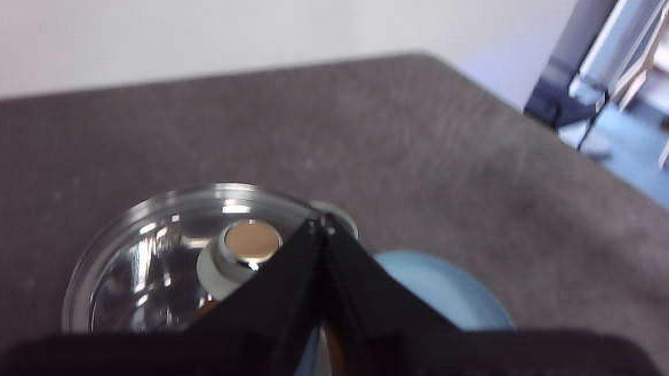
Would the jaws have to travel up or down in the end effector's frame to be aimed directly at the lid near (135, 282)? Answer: Down
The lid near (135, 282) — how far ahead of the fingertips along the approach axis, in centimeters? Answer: 22cm
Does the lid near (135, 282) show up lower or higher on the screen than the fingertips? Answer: Lower
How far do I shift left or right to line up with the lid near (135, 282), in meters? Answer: Left by 0.14m
